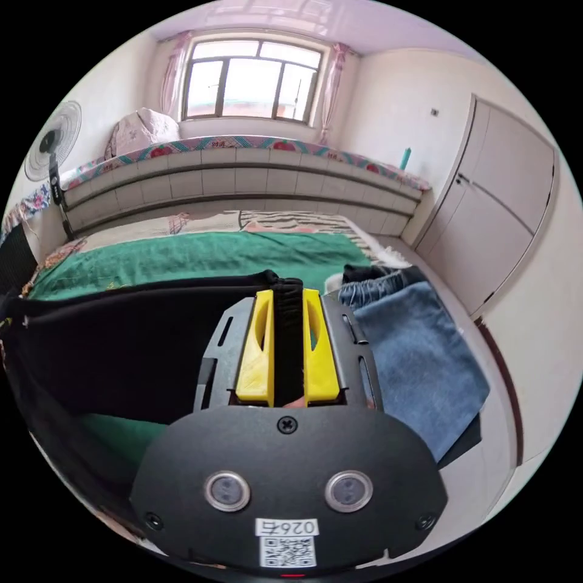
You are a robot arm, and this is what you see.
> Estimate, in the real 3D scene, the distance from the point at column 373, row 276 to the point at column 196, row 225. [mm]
About 879 millimetres apart.
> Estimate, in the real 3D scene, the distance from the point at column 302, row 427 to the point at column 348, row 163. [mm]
About 2087 millimetres apart.
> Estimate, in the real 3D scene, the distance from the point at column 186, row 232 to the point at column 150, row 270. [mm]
About 297 millimetres apart.
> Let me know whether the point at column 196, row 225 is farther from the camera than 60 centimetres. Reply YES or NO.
YES
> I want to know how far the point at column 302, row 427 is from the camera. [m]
The camera is 0.045 metres from the point at column 302, row 427.
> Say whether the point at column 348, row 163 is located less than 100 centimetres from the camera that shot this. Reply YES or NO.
NO
